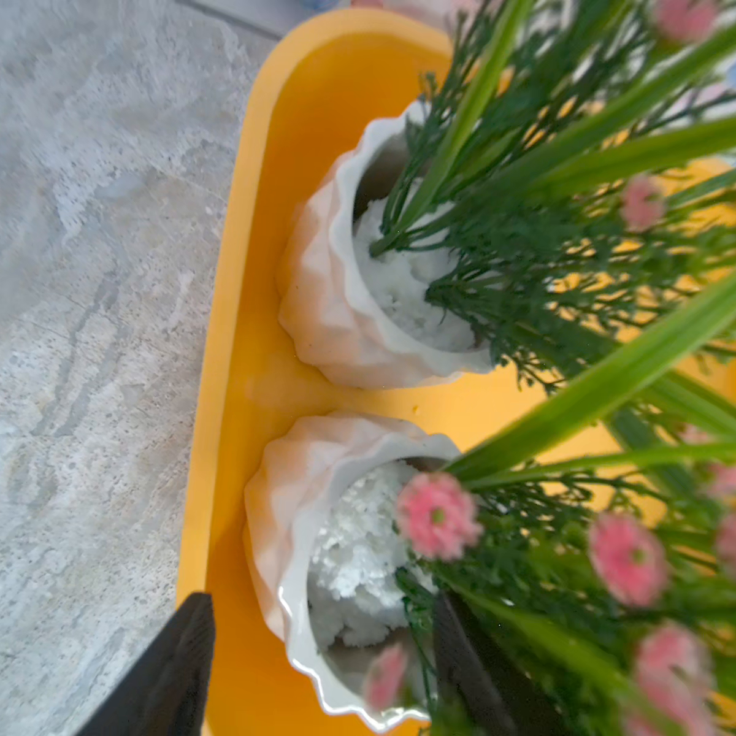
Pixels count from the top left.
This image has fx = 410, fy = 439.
| the long leaf seen at 671,149 lateral position vs fingertips (cm; use signs: + is right) | 6.4 |
| the white ribbed pot seen at 348,338 lateral position vs fingertips (cm; count right as positive) | 0.8 |
| the yellow box seen at 340,75 lateral position vs fingertips (cm; positive means right) | 0.5 |
| fingertip plane to the white ribbed pot seen at 348,338 (cm) | 7.1 |
| the long leaf seen at 671,149 forward distance from tips along the tool axis (cm) | 2.3 |
